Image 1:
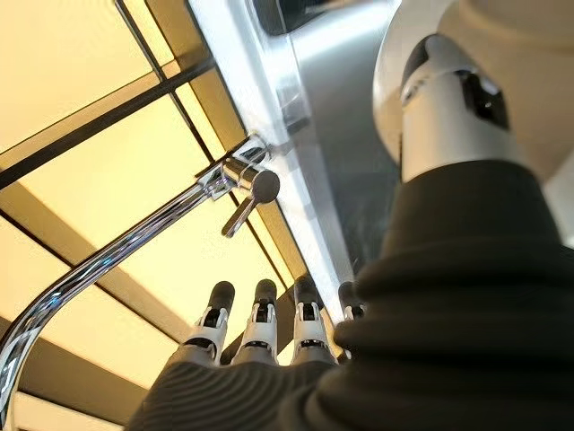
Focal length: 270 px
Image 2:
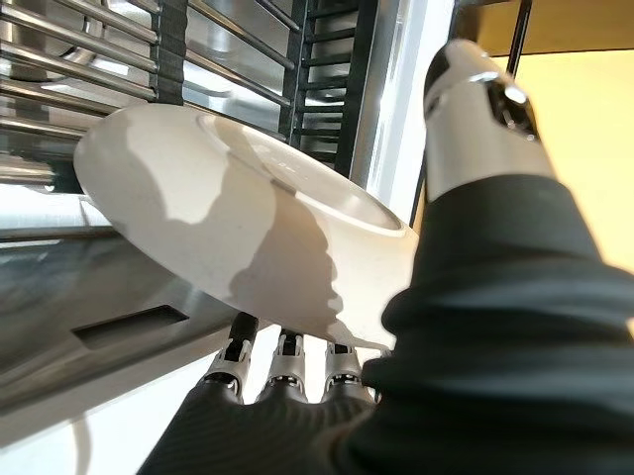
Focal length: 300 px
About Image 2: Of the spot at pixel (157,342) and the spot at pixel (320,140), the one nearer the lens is the spot at pixel (157,342).
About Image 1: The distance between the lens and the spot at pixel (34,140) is 29.5 centimeters.
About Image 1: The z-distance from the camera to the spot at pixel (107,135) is 33.4 centimeters.
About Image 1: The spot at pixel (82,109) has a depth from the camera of 30.7 centimeters.
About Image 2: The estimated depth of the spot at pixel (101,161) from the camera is 9.5 centimeters.
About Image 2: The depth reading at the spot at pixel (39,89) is 14.6 centimeters.
